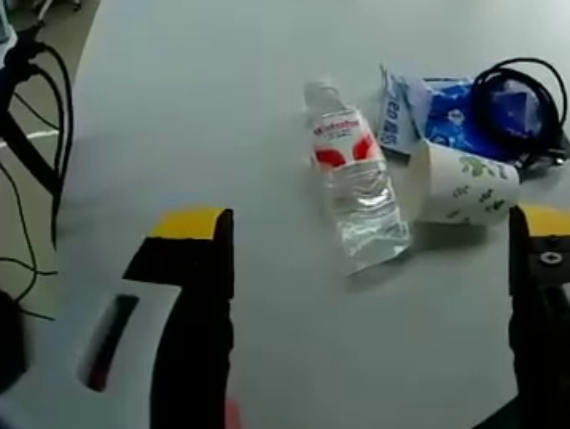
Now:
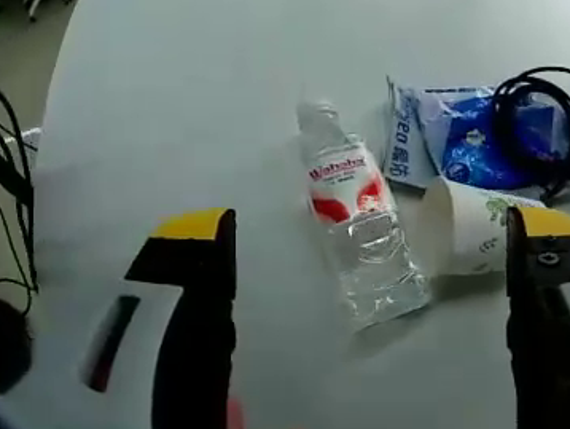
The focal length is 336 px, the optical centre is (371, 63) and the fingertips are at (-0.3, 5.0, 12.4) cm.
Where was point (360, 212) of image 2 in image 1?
[355, 161]
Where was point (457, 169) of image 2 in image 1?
[440, 140]
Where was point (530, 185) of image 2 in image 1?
[506, 159]
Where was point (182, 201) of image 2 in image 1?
[194, 171]
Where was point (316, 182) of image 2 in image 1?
[318, 138]
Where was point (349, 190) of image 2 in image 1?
[346, 144]
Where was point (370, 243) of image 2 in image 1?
[364, 197]
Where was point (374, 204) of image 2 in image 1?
[367, 156]
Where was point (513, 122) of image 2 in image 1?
[490, 104]
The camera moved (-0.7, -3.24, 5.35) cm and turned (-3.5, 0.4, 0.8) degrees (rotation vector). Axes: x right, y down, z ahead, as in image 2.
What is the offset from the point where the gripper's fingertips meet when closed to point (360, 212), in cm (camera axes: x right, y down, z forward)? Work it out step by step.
In image 1: (355, 161)
Lens distortion: too large to triangulate
Estimated depth ≈ 18.7 cm
Right of the camera ≈ -0.7 cm
Down from the camera ≈ 8.8 cm
Offset = (right, down, depth) - fingertips = (-0.7, 8.8, 18.7) - (-0.3, 5.0, 12.4) = (-0.4, 3.8, 6.3) cm
If I closed now, would that point be between the fingertips? no
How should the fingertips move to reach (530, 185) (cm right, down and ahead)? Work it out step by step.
In image 1: (506, 159)
Lens distortion: too large to triangulate
Estimated depth ≈ 25.2 cm
Right of the camera ≈ 13.7 cm
Down from the camera ≈ 10.4 cm
Offset = (right, down, depth) - fingertips = (13.7, 10.4, 25.2) - (-0.3, 5.0, 12.4) = (14.0, 5.4, 12.8) cm
If I closed now, would that point be between the fingertips? no
